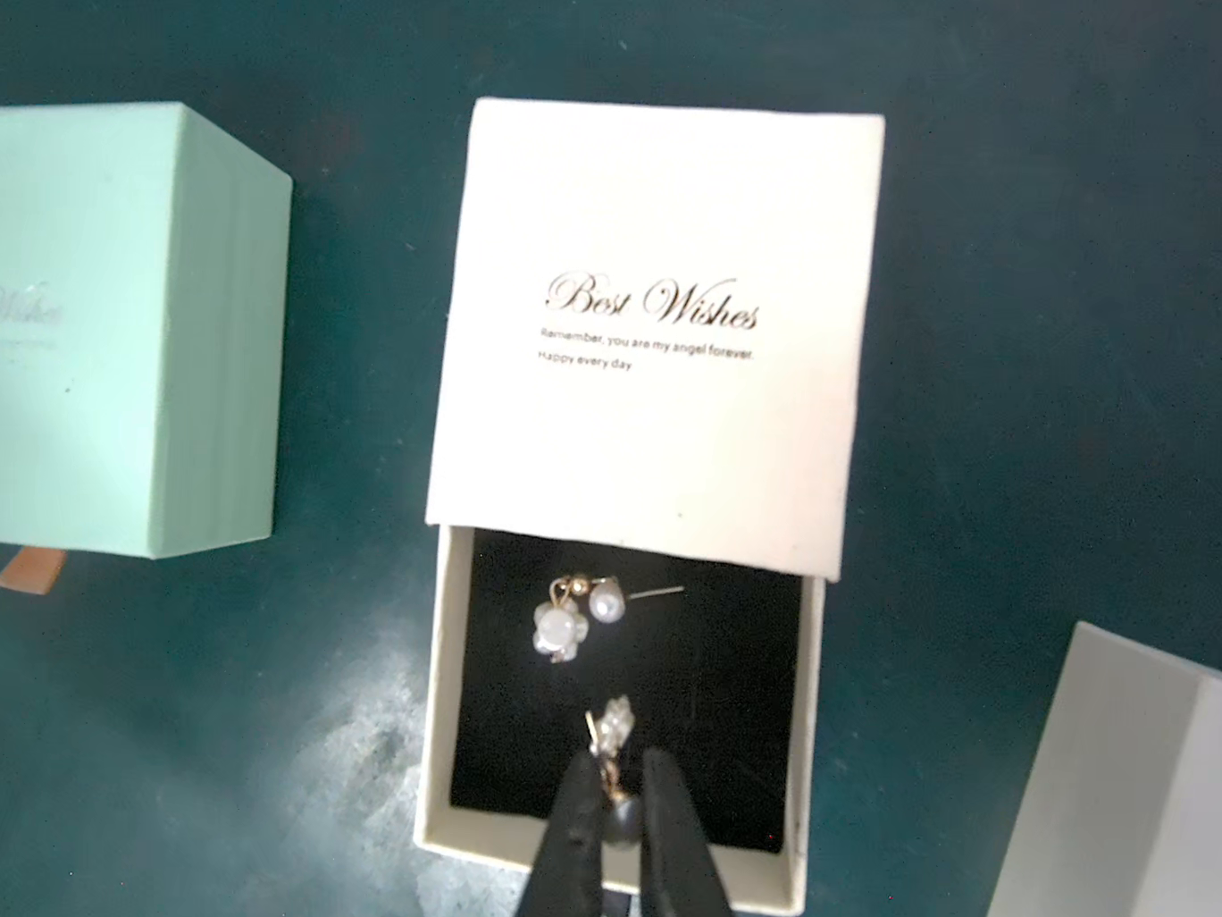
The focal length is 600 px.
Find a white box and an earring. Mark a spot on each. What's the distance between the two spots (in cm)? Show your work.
White box: pixel (667, 235), depth ~ 12.1 cm
Earring: pixel (560, 626), depth ~ 13.0 cm
Difference across the image ~ 7.9 cm
Depth difference = 13.0 - 12.1 = 0.9 cm
Straight-line distance = sqrt(difference across the image**2 + depth difference**2) = sqrt(7.9**2 + 0.9**2) = 8.0 cm
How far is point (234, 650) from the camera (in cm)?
16.8
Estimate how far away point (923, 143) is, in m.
0.150
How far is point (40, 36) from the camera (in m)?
0.188
